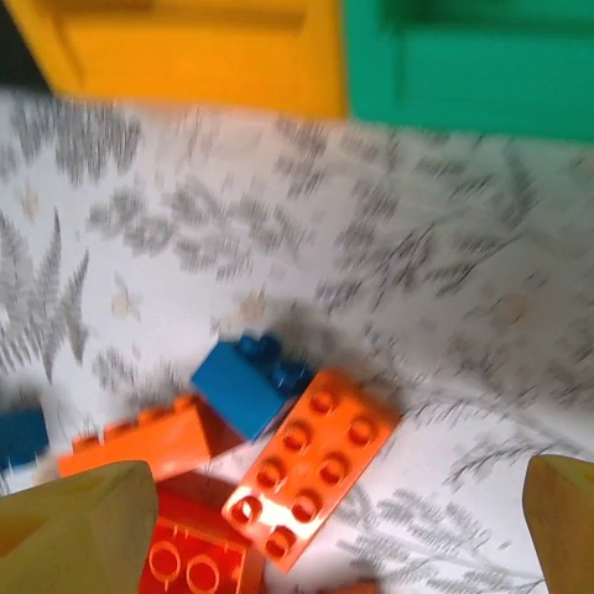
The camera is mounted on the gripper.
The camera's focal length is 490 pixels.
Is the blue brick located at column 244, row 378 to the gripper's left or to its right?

left

